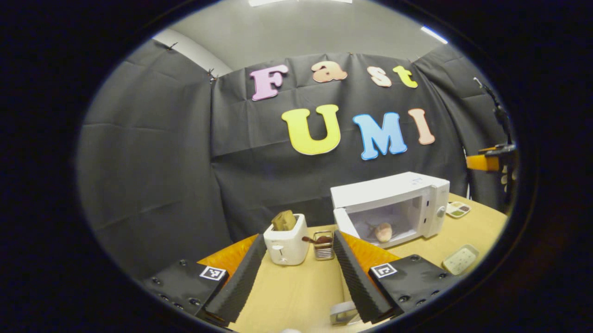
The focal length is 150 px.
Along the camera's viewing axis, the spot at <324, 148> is 82.6 cm out.
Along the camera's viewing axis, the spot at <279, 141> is 83.7 cm out.
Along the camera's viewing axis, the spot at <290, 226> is 53.0 cm out.
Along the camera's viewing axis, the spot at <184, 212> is 54.7 cm out.
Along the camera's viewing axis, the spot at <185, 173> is 61.1 cm out.
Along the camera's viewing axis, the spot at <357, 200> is 43.0 cm out.
